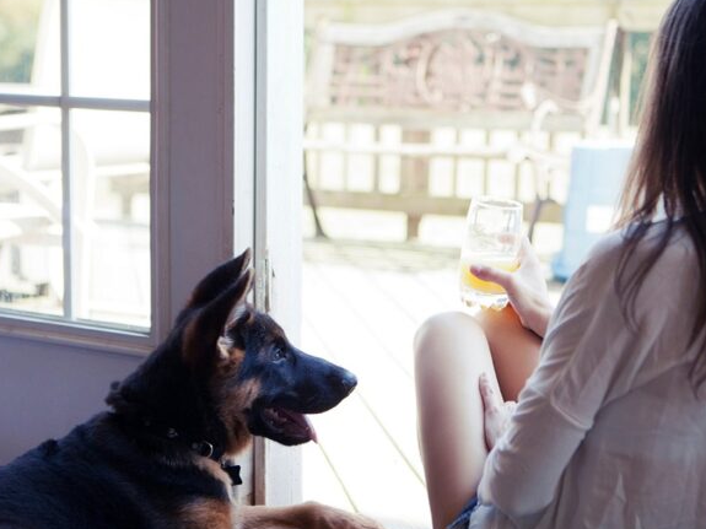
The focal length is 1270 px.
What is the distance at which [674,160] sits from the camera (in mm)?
1847

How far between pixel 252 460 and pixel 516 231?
3.03 ft

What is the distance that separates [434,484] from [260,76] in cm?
100

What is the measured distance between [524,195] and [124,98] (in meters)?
4.19

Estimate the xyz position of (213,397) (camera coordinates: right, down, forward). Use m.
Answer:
(-0.26, 0.25, 2.34)

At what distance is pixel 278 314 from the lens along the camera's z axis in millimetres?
2782

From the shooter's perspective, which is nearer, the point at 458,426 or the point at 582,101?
the point at 458,426

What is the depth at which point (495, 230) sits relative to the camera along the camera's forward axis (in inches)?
87.6

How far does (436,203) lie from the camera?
699 centimetres

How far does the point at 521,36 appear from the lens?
6.86 m

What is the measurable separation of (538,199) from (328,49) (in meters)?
1.70

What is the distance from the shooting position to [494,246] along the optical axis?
2244mm

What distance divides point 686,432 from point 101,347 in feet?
4.94

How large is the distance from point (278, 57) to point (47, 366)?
91 centimetres

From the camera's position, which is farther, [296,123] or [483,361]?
[296,123]

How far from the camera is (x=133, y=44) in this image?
9.23ft

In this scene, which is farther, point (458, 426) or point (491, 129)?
point (491, 129)

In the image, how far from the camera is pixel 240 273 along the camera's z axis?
2409mm

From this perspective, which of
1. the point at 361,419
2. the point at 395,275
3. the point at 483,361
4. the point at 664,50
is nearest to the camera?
the point at 664,50

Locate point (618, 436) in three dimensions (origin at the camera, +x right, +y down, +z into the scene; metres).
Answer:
(0.39, 0.25, 1.85)

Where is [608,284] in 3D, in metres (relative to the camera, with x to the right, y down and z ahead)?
(0.36, 0.03, 1.80)

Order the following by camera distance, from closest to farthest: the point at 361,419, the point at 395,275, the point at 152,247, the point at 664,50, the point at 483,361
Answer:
the point at 664,50, the point at 483,361, the point at 152,247, the point at 361,419, the point at 395,275

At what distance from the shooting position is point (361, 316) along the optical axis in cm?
511
